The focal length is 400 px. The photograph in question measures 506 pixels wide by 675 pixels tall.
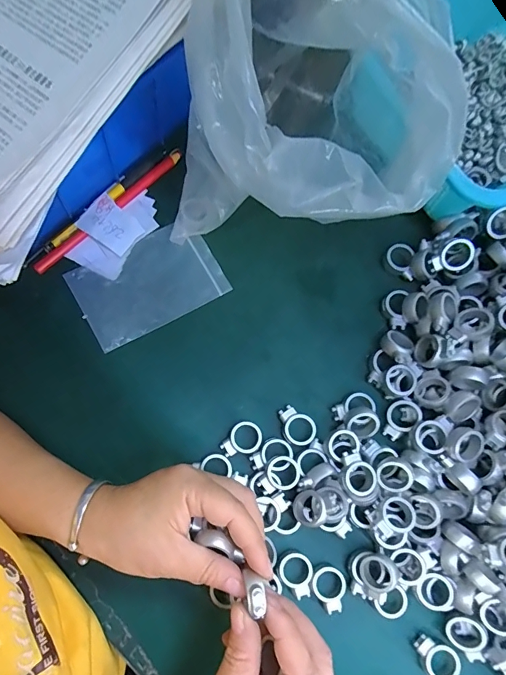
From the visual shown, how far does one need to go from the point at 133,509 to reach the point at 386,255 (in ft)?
0.988

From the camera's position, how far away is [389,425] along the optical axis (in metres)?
0.337

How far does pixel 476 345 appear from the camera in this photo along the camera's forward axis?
0.339 m

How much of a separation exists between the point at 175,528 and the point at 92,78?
0.275 m

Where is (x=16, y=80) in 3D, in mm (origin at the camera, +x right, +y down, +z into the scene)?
(-152, -160, 258)

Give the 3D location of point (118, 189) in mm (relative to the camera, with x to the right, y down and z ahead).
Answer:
(-122, -127, 360)

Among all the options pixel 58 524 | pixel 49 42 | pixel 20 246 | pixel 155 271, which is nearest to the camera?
pixel 58 524

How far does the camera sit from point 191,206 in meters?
0.363

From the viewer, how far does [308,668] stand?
19.2 centimetres

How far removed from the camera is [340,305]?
14.69 inches

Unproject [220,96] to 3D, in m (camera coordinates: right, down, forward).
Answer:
(-0.022, -0.138, 0.255)

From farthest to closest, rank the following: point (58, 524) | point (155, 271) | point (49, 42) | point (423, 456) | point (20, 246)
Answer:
point (155, 271), point (423, 456), point (49, 42), point (20, 246), point (58, 524)

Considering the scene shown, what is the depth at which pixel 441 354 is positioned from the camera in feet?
1.079

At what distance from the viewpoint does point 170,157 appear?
376 mm

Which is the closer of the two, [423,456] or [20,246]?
[20,246]

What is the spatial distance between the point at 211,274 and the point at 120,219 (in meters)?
0.093

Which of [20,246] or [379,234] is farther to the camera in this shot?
[379,234]

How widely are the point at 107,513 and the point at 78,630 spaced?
0.322 ft

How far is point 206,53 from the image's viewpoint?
0.817ft

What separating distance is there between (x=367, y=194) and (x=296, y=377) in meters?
0.144

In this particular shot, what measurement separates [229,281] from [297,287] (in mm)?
61

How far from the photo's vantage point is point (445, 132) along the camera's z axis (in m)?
0.278

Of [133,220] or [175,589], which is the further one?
[133,220]
